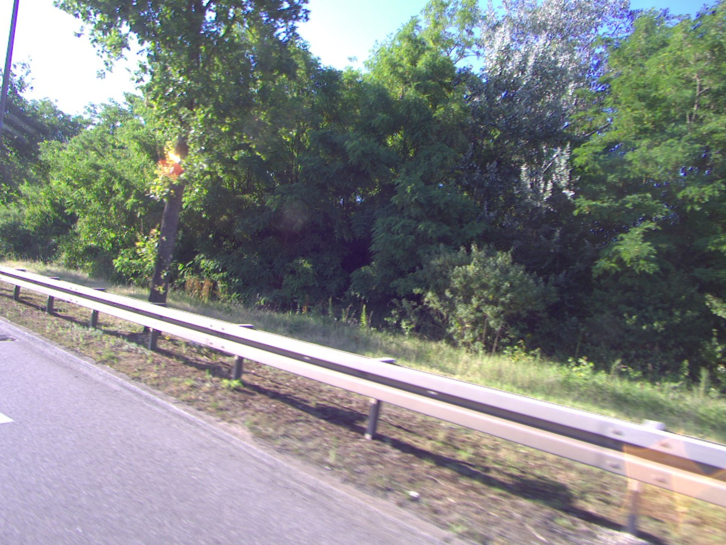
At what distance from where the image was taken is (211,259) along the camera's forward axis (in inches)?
664

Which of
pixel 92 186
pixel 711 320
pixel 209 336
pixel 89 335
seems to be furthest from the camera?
pixel 92 186

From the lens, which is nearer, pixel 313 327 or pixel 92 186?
pixel 313 327

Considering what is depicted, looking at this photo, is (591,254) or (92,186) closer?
(591,254)

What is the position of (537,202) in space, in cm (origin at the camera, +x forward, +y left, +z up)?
(1185, -451, 174)

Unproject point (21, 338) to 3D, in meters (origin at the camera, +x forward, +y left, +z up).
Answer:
(6.87, 5.41, -1.00)

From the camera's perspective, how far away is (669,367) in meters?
10.8

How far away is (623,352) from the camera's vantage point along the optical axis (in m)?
11.1

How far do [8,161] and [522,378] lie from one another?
694 inches

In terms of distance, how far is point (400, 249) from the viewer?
12.8 meters

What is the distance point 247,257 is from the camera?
55.0 feet

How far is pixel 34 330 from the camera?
711 cm

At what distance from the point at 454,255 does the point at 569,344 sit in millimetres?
3882

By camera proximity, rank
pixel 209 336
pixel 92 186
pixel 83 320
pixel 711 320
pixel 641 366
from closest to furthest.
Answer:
pixel 209 336 < pixel 83 320 < pixel 641 366 < pixel 711 320 < pixel 92 186

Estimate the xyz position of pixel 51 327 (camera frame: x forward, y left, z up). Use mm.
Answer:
(7317, 5236, -892)

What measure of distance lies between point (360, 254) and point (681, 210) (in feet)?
34.6

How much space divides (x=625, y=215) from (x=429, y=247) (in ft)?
16.0

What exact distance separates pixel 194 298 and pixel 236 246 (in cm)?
433

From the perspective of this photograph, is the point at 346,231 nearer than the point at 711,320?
No

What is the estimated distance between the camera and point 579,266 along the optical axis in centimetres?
1162

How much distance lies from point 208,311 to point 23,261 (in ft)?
56.5

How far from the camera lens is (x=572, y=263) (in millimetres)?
13386

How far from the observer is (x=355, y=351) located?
29.5 ft
